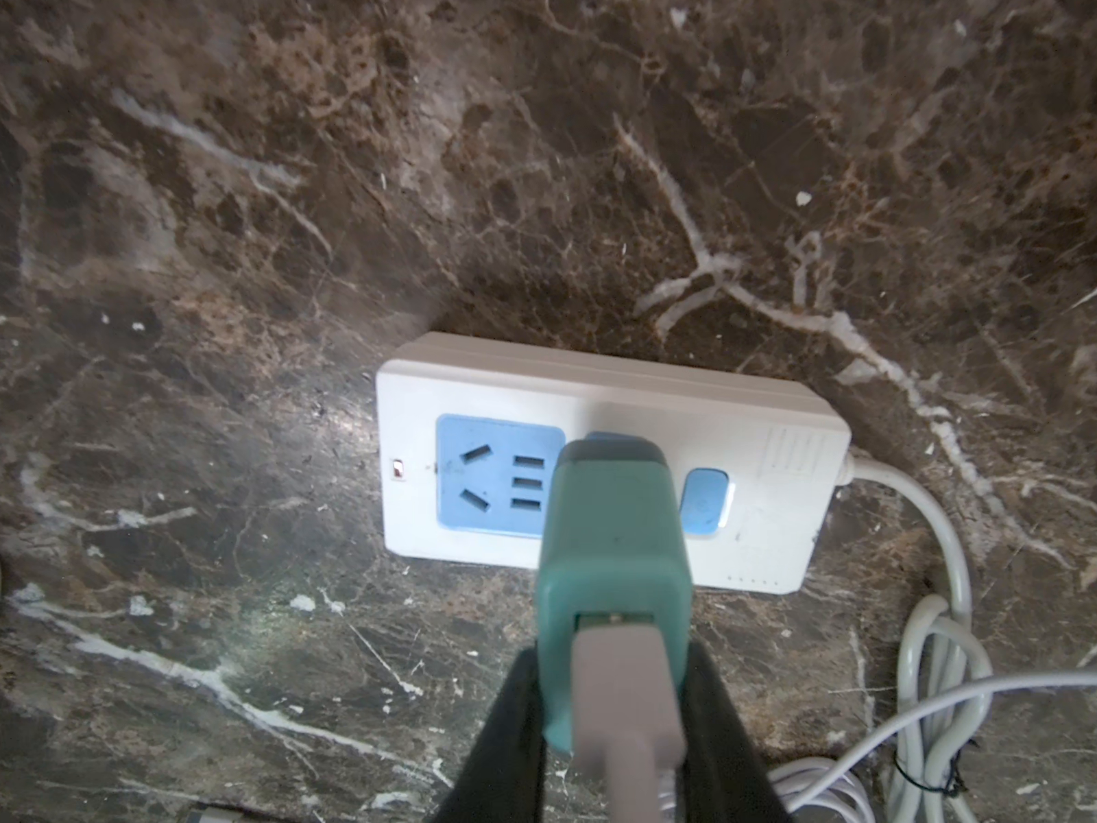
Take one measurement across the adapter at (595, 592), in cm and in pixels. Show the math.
Physical size ≈ 2.5 cm
Endpoints: (536, 596), (692, 588)
Size in pixels = sqrt((692 - 536)^2 + (596 - 588)^2) = 156 px
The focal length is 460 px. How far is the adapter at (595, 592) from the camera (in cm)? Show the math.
Depth = focal length * physical size / size in pixels = 460 * 2.5 / 156 = 7.4 cm
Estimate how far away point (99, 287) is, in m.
0.137
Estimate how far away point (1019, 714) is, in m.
0.213
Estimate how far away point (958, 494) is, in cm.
16.9
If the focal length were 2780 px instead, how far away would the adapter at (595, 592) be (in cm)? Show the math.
Depth = focal length * physical size / size in pixels = 2780 * 2.5 / 156 = 44.6 cm
